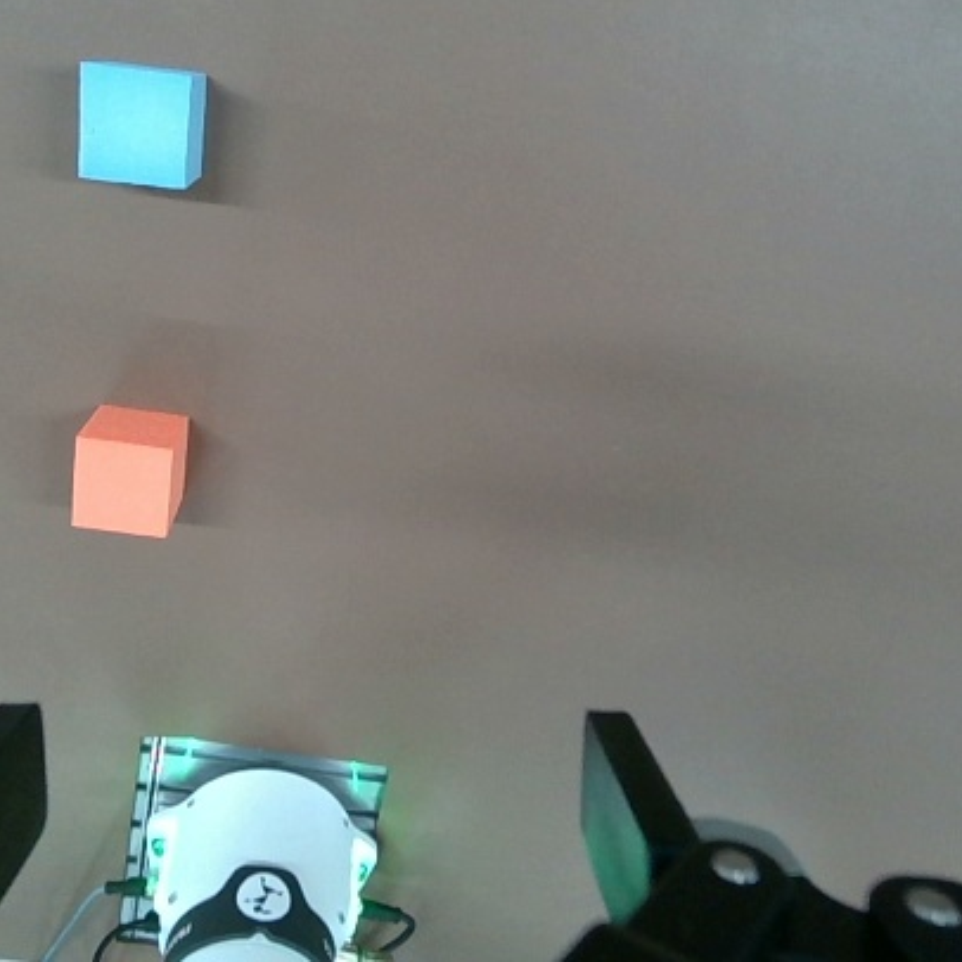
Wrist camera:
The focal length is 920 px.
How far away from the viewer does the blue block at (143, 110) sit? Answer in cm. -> roughly 49.5 centimeters
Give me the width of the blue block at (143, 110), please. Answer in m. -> roughly 0.066 meters
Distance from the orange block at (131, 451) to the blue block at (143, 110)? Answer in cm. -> roughly 20.4 centimeters
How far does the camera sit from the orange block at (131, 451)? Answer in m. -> roughly 0.567 meters
